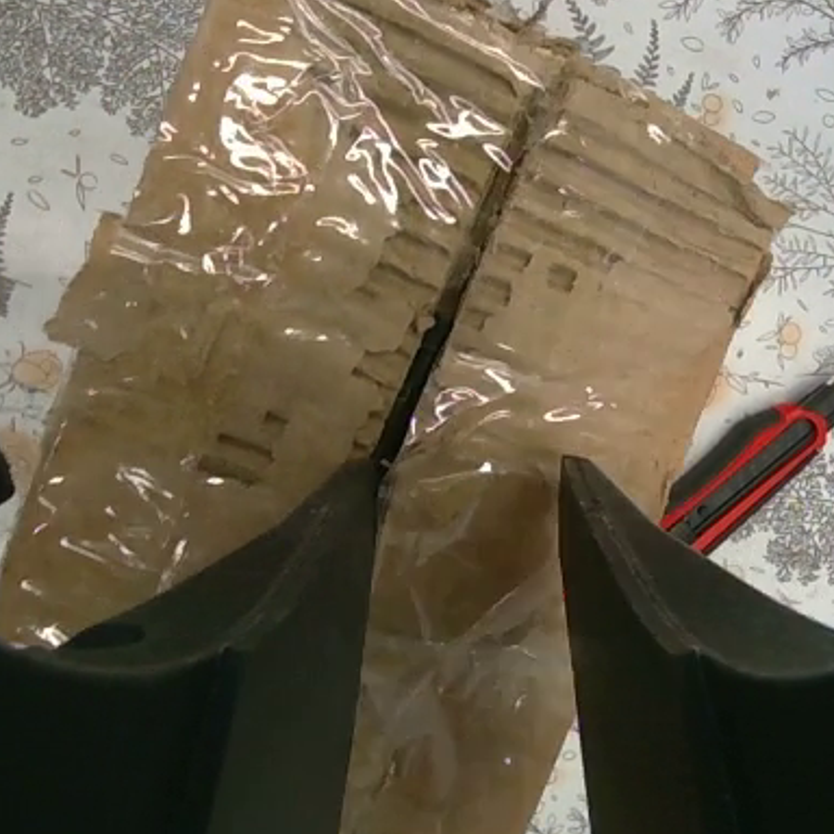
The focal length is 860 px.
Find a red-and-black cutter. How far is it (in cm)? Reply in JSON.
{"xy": [772, 444], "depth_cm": 37.8}
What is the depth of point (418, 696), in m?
0.154
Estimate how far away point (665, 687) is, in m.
0.066
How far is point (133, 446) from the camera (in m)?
0.144
